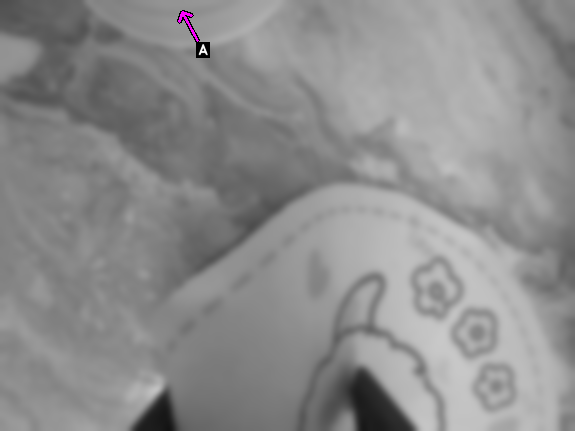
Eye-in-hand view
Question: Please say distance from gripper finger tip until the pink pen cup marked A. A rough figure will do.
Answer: 5 inches

